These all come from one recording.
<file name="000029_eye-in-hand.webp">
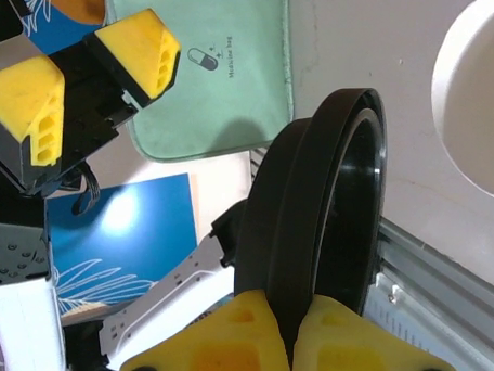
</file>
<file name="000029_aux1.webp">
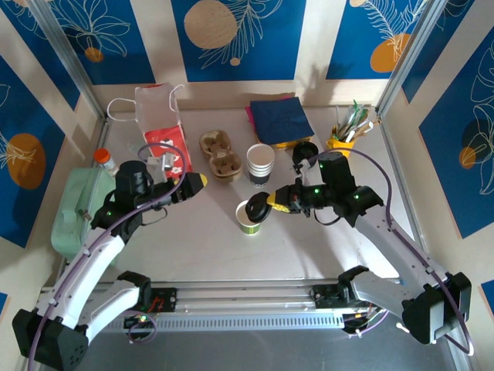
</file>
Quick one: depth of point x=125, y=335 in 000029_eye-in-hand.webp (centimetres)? roughly 52 cm
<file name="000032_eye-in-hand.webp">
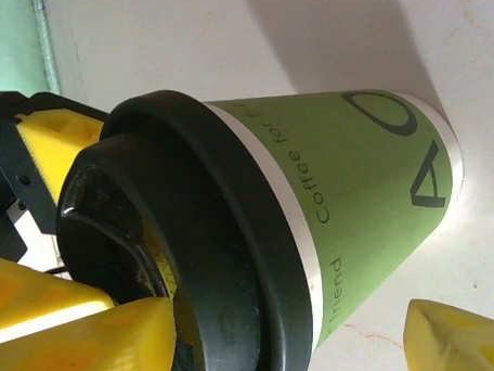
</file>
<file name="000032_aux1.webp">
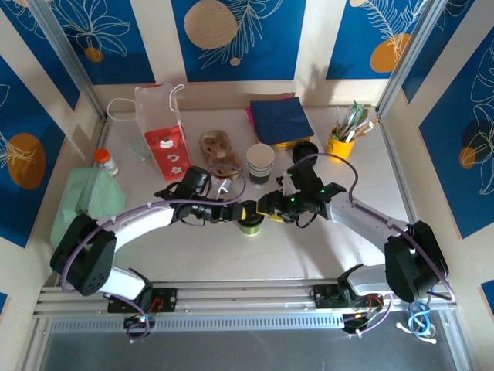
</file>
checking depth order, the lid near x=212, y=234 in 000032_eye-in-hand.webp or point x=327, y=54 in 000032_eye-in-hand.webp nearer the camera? the lid near x=212, y=234 in 000032_eye-in-hand.webp
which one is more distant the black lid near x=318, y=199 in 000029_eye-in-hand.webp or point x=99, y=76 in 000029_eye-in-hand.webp point x=99, y=76 in 000029_eye-in-hand.webp
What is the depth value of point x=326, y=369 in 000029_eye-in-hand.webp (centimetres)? roughly 7 cm
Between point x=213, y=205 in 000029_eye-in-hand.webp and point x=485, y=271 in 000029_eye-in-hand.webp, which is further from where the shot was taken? point x=213, y=205 in 000029_eye-in-hand.webp
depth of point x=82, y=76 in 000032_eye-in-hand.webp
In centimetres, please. roughly 44 cm
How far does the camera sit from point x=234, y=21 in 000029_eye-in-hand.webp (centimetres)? roughly 53 cm
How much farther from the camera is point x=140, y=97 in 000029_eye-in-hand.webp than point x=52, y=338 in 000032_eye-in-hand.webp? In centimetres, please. 23 cm
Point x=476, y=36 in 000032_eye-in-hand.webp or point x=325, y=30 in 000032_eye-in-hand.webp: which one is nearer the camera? point x=476, y=36 in 000032_eye-in-hand.webp
